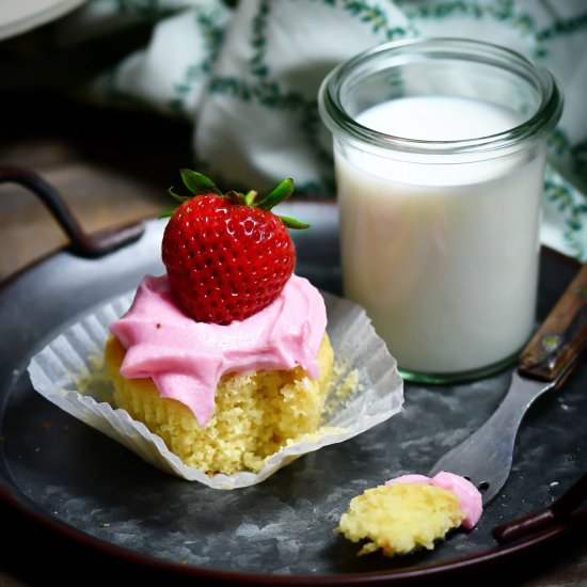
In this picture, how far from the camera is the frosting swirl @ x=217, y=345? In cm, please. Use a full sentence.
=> The estimated depth of the frosting swirl @ x=217, y=345 from the camera is 47.2 centimetres.
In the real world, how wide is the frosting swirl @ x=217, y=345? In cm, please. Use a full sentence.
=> In reality, the frosting swirl @ x=217, y=345 is 5.6 centimetres wide.
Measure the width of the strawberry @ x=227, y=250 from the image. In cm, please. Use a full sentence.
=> To grasp the strawberry @ x=227, y=250, the gripper must open about 3.8 centimetres.
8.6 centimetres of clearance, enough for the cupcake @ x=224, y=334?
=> Yes
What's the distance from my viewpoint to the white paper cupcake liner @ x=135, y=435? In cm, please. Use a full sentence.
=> Looking through the camera, the white paper cupcake liner @ x=135, y=435 is about 47.7 centimetres away.
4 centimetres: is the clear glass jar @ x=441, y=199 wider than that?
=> Yes
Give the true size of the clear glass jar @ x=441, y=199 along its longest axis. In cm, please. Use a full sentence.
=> Tip to tip, the clear glass jar @ x=441, y=199 measures about 10.5 centimetres.
